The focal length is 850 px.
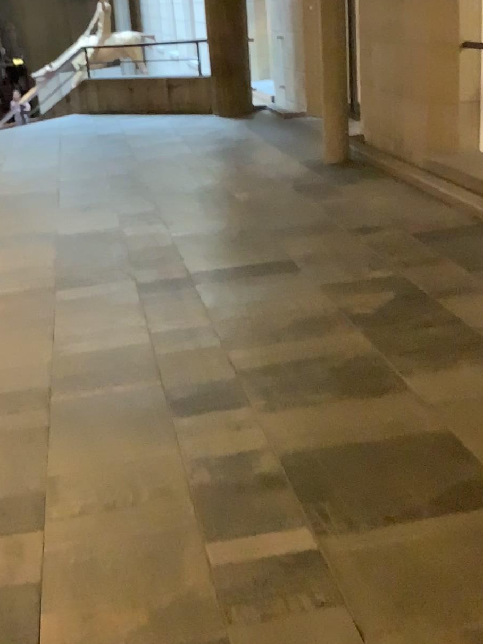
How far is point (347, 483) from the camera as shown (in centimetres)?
267

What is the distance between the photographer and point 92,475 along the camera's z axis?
2.81 meters

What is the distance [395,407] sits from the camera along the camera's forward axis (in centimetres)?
312

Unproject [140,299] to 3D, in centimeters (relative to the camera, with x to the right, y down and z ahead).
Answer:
(-51, -11, 432)

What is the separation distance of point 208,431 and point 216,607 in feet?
2.98

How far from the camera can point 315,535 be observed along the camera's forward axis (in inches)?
96.0

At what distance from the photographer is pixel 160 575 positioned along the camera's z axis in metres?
2.32

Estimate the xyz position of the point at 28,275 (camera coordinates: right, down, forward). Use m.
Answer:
(-1.23, -0.26, 4.87)

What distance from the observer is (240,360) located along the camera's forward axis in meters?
3.57

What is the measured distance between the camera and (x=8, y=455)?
9.74 ft

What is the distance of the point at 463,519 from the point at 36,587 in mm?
1186

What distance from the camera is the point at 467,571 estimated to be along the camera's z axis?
227 cm

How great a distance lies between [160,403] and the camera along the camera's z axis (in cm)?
326

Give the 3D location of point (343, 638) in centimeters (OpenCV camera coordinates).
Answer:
(24, 74, 206)
